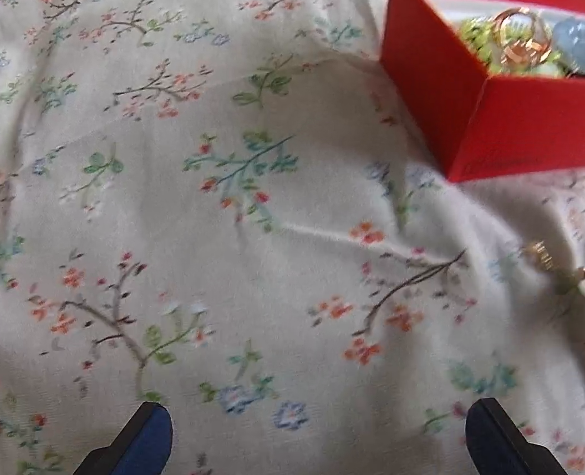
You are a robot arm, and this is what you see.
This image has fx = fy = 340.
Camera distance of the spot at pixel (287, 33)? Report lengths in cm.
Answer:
21.2 centimetres
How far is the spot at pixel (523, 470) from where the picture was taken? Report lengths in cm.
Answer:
6.8 centimetres
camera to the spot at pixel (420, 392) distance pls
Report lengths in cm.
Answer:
12.1 centimetres
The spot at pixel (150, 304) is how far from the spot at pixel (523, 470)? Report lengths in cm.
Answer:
13.1 centimetres
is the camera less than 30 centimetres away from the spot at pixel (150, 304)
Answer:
yes
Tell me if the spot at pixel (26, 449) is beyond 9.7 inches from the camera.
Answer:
no
